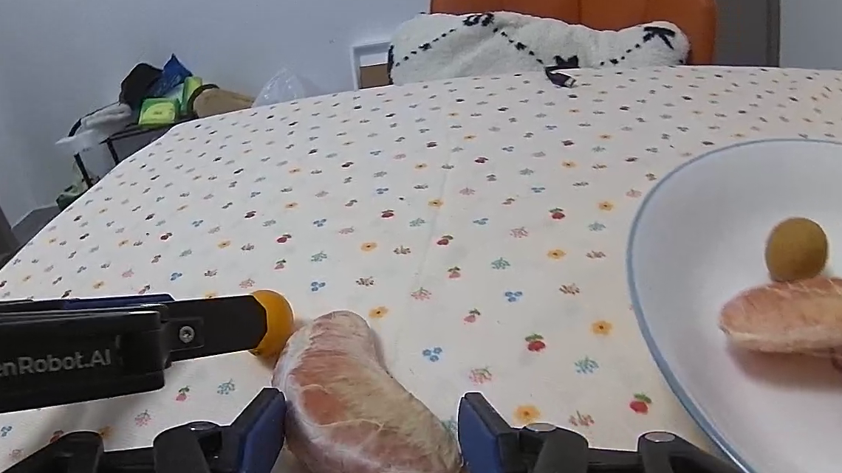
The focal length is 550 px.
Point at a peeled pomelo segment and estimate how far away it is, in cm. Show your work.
Pixel: (366, 418)
Endpoints: (301, 462), (402, 385)
Span in pixels = √((402 − 301)² + (462 − 385)²) = 127 px
Physical span ≈ 3.2 cm
Distance = focal length × physical span / span in pixels = 550 × 3.2 / 127 = 13.9 cm
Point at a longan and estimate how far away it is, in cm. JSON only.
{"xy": [796, 248], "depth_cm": 16.1}
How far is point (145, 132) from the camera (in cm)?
180.8
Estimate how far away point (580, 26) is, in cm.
72.9
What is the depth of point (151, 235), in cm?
33.9
